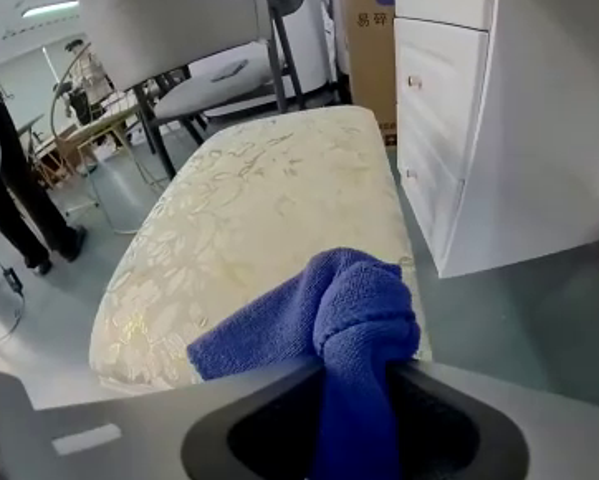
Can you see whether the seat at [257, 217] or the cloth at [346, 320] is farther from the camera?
the seat
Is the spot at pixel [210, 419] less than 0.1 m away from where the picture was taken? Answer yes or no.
yes
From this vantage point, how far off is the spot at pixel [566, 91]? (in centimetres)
I'd estimate 18.3 cm.
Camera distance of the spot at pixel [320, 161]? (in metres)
About 0.216 m from the camera.
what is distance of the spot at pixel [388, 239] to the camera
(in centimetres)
About 14.5 cm from the camera.
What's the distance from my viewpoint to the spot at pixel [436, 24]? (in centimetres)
It's roughly 26.5 cm from the lens.
